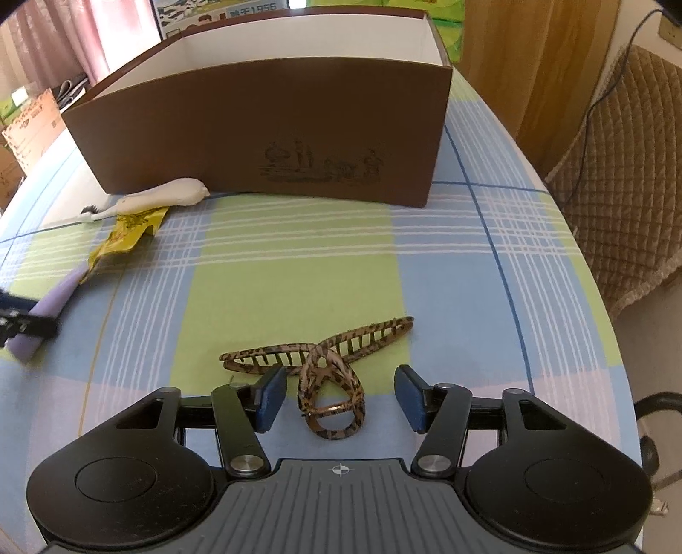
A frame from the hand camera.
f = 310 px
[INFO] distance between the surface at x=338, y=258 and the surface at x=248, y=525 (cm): 18.8
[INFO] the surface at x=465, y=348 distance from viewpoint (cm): 17.9
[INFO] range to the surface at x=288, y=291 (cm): 20.5
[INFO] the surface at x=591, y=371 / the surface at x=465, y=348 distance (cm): 9.8
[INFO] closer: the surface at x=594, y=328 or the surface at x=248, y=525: surface at x=248, y=525
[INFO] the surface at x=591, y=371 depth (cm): 16.1
